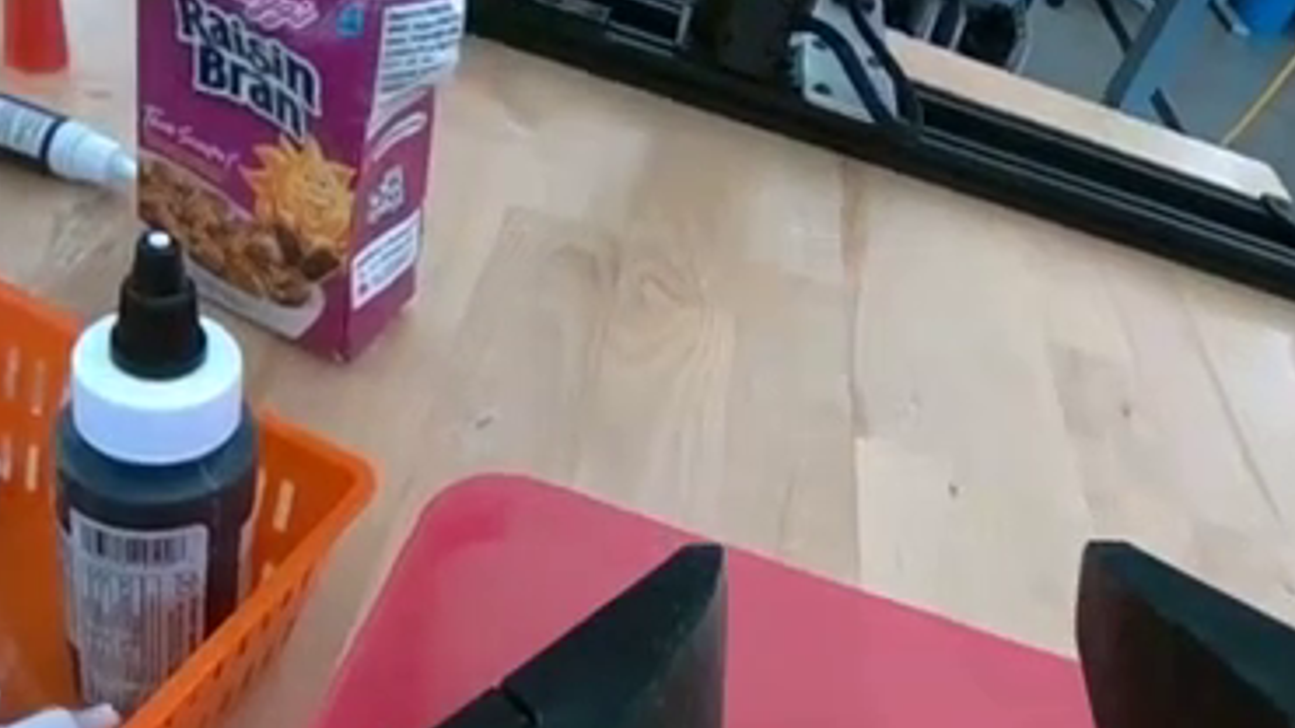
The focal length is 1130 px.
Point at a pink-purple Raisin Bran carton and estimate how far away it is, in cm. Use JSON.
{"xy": [299, 5], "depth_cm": 27.7}
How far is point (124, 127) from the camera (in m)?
0.398
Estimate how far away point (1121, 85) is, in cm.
269.1
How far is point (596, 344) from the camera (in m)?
0.399
